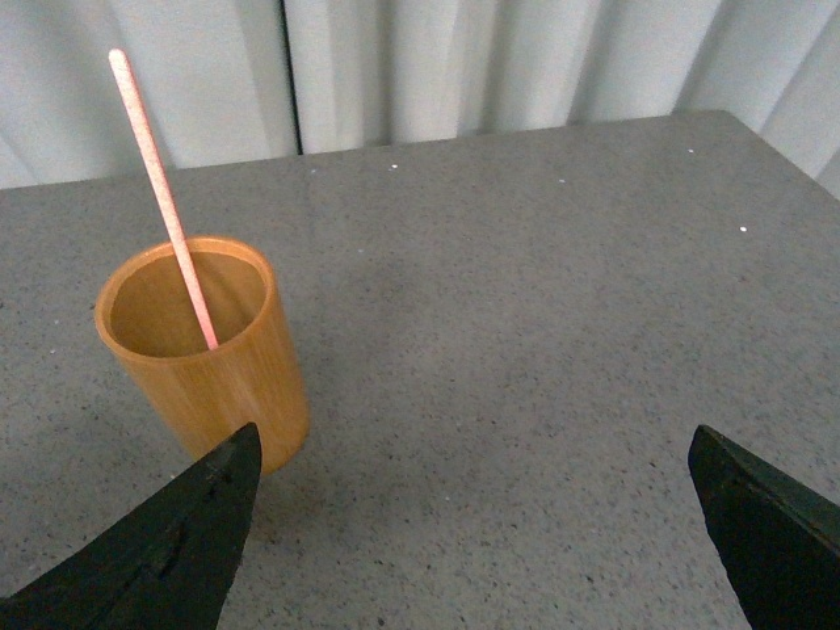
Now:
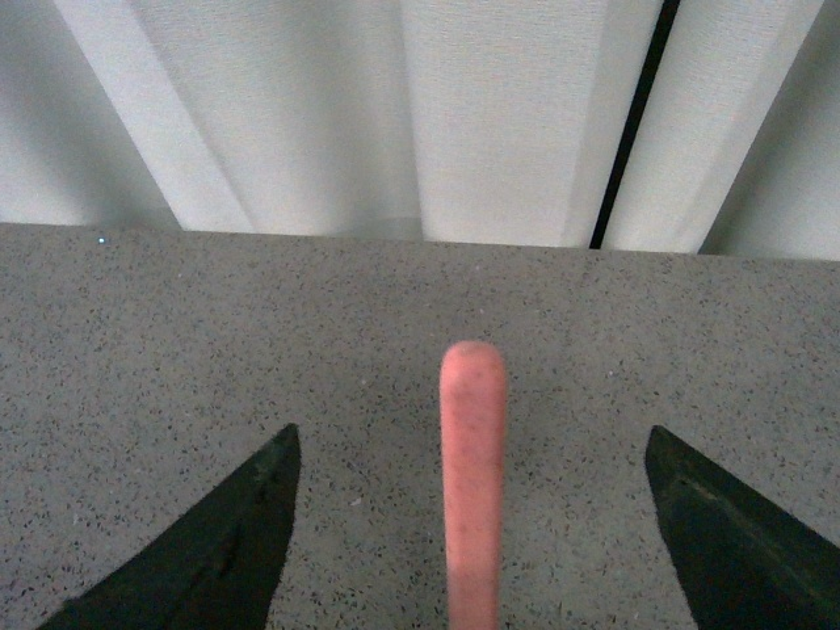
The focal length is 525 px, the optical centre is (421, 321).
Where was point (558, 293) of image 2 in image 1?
[271, 182]
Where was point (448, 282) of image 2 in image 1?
[196, 188]
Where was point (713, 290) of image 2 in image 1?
[366, 167]
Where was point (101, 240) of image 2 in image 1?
out of view
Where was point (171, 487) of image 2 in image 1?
[12, 330]
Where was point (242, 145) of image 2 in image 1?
[12, 104]
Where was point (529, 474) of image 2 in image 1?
hidden
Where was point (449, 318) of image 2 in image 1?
[200, 207]
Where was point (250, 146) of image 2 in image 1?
[19, 105]
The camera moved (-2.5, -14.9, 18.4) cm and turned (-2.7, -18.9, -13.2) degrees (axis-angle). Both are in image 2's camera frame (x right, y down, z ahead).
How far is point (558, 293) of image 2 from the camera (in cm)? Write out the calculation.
Same point in image 1: (271, 182)
Lens distortion: small
Corrected for the turn = (271, 182) rotated by (2.7, 18.9, 13.2) degrees = (484, 149)
Shift in y = 149 - 293 = -144 px
Pixels from centre = 149 - 321 = -172 px
Depth = (focal length × move down - pixels from centre × move ahead) / shift = (525 × (-14.9) - (-172) × 18.4) / (-144) = (-7822.5 - (-3164.8)) / (-144) = -4657.7 / (-144) = 32.3 cm
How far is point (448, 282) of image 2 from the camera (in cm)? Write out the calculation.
Same point in image 1: (196, 188)
Lens distortion: small
Corrected for the turn = (196, 188) rotated by (2.7, 18.9, 13.2) degrees = (414, 146)
Shift in y = 146 - 282 = -136 px
Pixels from centre = 146 - 321 = -175 px
Depth = (focal length × move down - pixels from centre × move ahead) / shift = (525 × (-14.9) - (-175) × 18.4) / (-136) = (-7822.5 - (-3220)) / (-136) = -4602.5 / (-136) = 33.8 cm
